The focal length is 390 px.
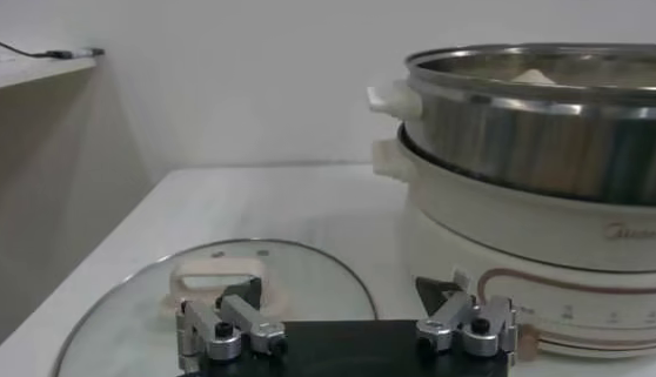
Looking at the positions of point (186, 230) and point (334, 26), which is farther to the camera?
point (334, 26)

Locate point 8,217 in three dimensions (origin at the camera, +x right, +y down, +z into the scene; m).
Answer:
(-0.701, 0.064, 0.822)

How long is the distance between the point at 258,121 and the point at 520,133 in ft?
1.75

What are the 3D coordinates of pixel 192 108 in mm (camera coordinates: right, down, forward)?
(-252, -148, 714)

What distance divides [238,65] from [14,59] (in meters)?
0.35

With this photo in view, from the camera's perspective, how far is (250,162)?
0.75 m

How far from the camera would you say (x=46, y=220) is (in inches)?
32.38

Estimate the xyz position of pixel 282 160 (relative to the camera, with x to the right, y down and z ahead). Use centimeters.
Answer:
(-8.8, -5.4, 74.7)

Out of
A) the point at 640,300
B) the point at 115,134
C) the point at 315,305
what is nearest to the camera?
the point at 640,300

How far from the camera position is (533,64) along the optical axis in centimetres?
46.2

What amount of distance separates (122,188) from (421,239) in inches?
26.07

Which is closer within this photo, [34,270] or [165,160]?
[165,160]

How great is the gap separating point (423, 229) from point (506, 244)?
81 millimetres

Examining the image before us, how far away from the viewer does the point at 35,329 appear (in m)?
0.37

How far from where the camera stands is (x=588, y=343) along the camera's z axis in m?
0.29

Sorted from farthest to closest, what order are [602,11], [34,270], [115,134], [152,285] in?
1. [34,270]
2. [115,134]
3. [602,11]
4. [152,285]

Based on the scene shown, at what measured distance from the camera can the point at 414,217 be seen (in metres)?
0.38

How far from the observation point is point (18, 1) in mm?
645

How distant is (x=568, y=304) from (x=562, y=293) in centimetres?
1.1

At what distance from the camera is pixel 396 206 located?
22.98 inches

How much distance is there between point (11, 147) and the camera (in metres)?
0.75

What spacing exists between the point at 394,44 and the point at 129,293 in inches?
21.37

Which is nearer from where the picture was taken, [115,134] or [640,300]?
[640,300]
